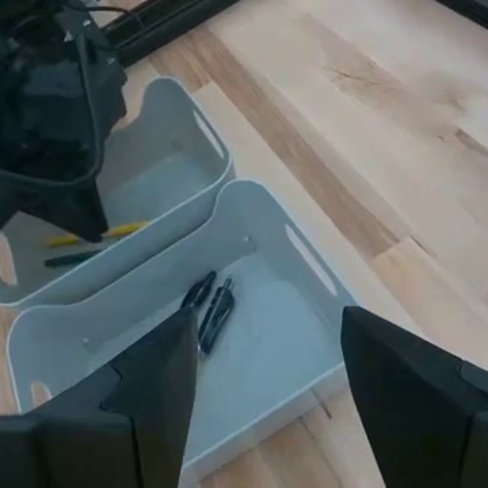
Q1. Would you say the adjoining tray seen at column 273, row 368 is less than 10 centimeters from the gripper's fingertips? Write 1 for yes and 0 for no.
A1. 0

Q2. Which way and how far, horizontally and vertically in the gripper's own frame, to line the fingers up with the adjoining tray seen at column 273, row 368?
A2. right by 2.1 centimeters and down by 12.8 centimeters

